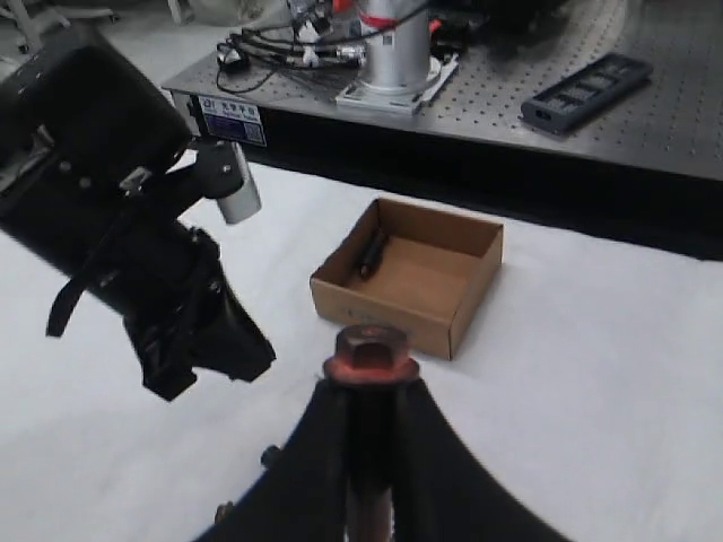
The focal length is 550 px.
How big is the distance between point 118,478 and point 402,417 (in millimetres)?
455

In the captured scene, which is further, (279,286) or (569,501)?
(279,286)

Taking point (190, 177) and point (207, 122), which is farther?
point (207, 122)

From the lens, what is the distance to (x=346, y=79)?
0.851 meters

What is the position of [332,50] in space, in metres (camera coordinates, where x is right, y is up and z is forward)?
(-0.053, 0.295, 0.838)

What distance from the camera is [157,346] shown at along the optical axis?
319mm

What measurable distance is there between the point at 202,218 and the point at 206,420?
0.303 meters

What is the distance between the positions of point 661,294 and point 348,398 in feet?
1.757

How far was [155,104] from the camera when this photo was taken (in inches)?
10.72

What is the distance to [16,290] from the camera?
64.7cm

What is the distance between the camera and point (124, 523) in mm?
429

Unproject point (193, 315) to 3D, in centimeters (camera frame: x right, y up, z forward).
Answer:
(-10.2, -4.2, 32.3)

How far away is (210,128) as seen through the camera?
3.022 feet

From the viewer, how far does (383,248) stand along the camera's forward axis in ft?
2.071

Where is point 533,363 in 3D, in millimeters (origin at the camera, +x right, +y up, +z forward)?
(151, -107, 500)

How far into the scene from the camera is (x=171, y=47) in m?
3.079

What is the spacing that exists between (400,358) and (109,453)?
46.1 centimetres

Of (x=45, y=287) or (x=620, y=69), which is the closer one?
(x=45, y=287)

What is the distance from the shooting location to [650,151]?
2.063 feet

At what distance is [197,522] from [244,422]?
0.085m

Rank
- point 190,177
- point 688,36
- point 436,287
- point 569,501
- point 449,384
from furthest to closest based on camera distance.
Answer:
point 688,36
point 436,287
point 449,384
point 569,501
point 190,177

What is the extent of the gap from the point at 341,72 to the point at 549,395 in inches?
23.38

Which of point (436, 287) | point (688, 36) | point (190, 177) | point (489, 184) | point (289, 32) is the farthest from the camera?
point (289, 32)
